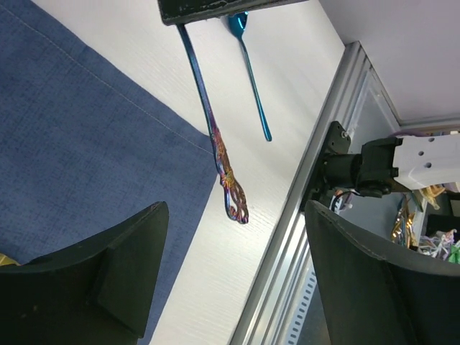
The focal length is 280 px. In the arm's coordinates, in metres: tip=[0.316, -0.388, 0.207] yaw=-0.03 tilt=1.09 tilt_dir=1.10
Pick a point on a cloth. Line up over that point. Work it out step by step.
Cloth: pixel (93, 150)
Spot straight below the gripper: (126, 199)
Error right in the image ≈ -0.034 m
Error up in the image ≈ 0.049 m
Image right, in the arm's axes = (cos(yaw), sin(yaw)) = (cos(-0.03), sin(-0.03)) = (1.000, -0.030)
Image up, in the arm's axes = (-sin(yaw), cos(yaw)) = (0.030, 1.000)
Move = error right × image right + error up × image up = -0.034 × (1.000, -0.030) + 0.049 × (0.030, 1.000) = (-0.033, 0.050) m
New position = tip + move = (0.316, -0.388) + (-0.033, 0.050) = (0.283, -0.338) m
Length of the move = √((-0.033)² + 0.050²) = 0.060 m
Lined up before the move (within 0.02 m)? 0.060 ≥ 0.02, so no
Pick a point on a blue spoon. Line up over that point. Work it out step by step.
Blue spoon: pixel (237, 21)
Spot straight below the gripper: (126, 199)
Error right in the image ≈ 0.137 m
Error up in the image ≈ 0.238 m
Image right, in the arm's axes = (cos(yaw), sin(yaw)) = (cos(-0.03), sin(-0.03)) = (1.000, -0.030)
Image up, in the arm's axes = (-sin(yaw), cos(yaw)) = (0.030, 1.000)
Move = error right × image right + error up × image up = 0.137 × (1.000, -0.030) + 0.238 × (0.030, 1.000) = (0.144, 0.234) m
New position = tip + move = (0.316, -0.388) + (0.144, 0.234) = (0.460, -0.154) m
Length of the move = √(0.144² + 0.234²) = 0.275 m
Lined up before the move (within 0.02 m)? 0.275 ≥ 0.02, so no
